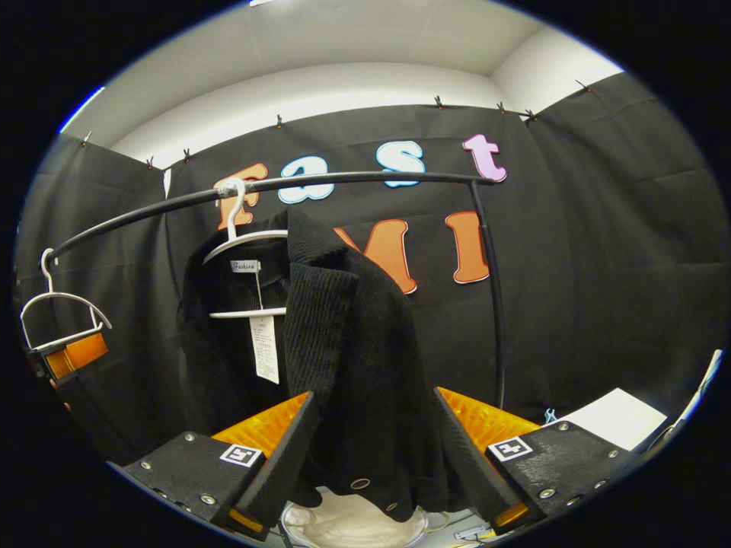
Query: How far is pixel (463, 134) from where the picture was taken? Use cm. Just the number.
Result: 104.1
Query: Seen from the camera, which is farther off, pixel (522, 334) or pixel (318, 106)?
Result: pixel (318, 106)
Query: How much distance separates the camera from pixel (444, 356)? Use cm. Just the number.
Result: 94.8
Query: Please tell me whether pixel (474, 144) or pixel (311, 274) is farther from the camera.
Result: pixel (474, 144)
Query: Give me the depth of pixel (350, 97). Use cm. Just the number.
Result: 111.5
